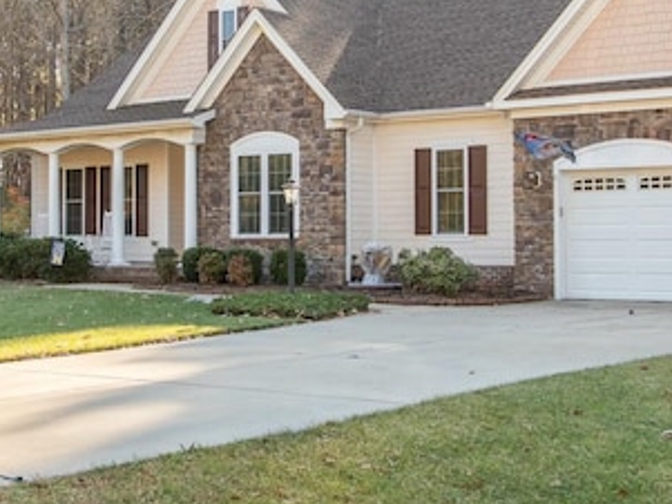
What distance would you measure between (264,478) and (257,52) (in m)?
15.9

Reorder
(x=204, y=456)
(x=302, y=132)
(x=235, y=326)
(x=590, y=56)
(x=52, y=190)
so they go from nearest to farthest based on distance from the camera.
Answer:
1. (x=204, y=456)
2. (x=235, y=326)
3. (x=590, y=56)
4. (x=302, y=132)
5. (x=52, y=190)

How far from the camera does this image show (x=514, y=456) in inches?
268

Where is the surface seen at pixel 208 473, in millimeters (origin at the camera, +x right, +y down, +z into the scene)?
(-661, 1168, 6294)

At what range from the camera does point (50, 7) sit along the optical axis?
3983 centimetres

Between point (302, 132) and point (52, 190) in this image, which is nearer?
point (302, 132)

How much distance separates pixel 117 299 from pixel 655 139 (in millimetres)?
8553

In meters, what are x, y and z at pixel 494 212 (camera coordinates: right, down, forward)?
(2.62, -0.64, 18.86)

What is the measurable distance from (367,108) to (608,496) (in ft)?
47.7

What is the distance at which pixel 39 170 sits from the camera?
88.6ft

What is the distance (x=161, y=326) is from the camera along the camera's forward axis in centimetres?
1394

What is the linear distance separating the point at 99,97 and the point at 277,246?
7.86m

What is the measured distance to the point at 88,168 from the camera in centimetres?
2569

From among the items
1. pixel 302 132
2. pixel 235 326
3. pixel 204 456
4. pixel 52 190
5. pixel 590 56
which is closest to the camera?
pixel 204 456

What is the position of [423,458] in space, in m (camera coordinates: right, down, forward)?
(0.51, 1.19, 6.75)

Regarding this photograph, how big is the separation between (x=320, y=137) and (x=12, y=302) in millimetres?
5818

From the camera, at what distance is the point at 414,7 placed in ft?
77.7

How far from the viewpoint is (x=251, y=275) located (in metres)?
20.4

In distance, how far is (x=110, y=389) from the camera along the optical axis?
9.33 meters

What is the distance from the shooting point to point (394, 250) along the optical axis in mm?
20124

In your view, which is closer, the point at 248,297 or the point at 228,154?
the point at 248,297

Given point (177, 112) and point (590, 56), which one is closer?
point (590, 56)

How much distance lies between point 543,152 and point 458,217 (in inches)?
92.7
